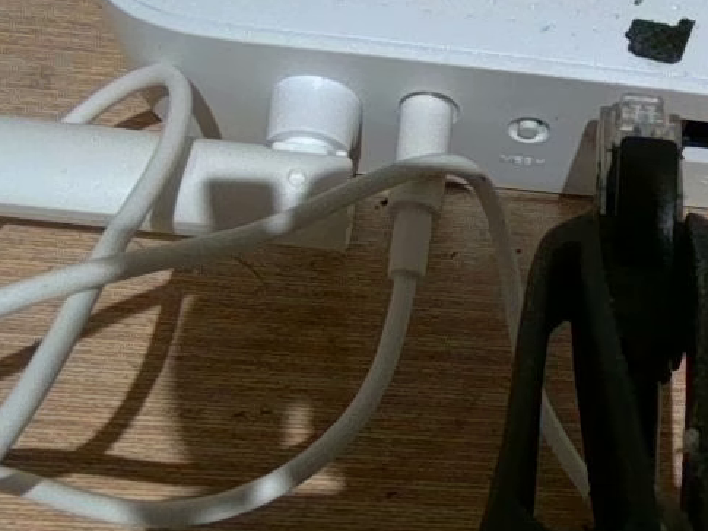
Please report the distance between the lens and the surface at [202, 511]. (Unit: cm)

12.8 cm

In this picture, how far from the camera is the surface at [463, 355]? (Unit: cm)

15.3 cm

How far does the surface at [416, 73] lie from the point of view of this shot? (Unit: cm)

14.1 cm

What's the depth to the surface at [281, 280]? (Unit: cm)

16.0 cm

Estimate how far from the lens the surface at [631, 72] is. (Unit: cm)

13.5 cm

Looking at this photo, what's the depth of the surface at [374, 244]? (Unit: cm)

16.2 cm

